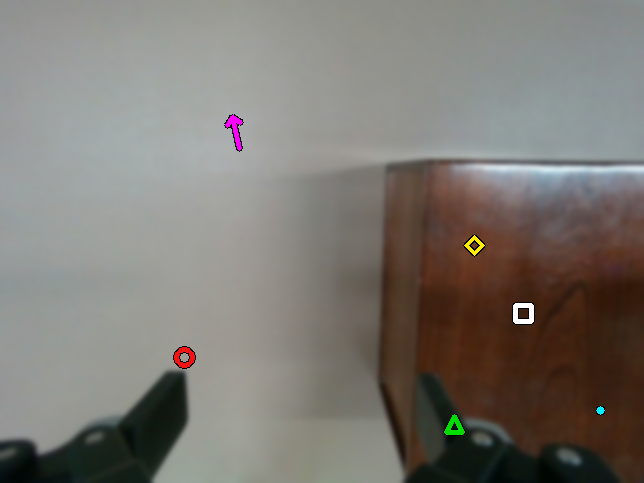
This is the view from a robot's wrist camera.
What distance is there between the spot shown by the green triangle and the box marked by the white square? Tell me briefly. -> 0.308m
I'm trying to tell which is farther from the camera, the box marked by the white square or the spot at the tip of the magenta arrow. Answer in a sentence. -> The spot at the tip of the magenta arrow is farther.
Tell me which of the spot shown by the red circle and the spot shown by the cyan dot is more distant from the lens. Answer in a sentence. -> It would be the spot shown by the red circle.
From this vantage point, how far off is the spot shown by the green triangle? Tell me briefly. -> 0.115m from the camera.
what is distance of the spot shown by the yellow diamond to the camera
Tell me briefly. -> About 0.367m.
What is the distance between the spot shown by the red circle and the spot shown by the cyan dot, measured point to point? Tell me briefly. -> Straight line: 0.548m.
